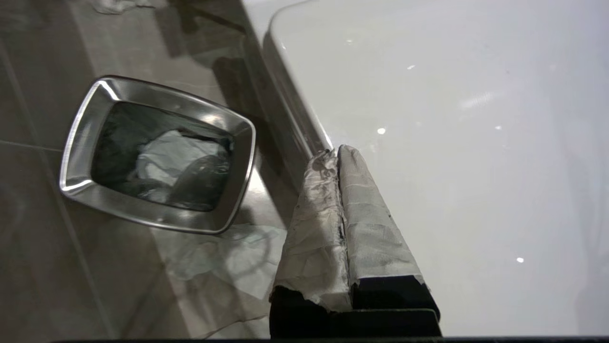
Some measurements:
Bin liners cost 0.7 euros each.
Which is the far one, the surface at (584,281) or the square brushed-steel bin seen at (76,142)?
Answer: The square brushed-steel bin seen at (76,142)
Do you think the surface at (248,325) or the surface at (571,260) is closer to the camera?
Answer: The surface at (571,260)
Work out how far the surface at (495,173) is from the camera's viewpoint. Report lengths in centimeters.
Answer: Approximately 32.2 centimetres
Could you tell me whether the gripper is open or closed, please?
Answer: The gripper looks closed, with its two fingers pressed together.
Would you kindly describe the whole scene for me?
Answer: A shiny metal bin with a dark liner and some crumpled white material inside stands on a tiled floor. Beside it is a large, glossy white surface with a rounded edge. Two tapered gripper fingers wrapped in worn, pale tape reach in from the bottom of the view.
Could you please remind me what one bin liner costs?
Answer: 0.7 euros
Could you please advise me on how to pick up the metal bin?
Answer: Grip it gently by its rim and keep it upright so that nothing inside falls out.
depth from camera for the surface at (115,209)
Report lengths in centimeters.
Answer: Approximately 39.8 centimetres
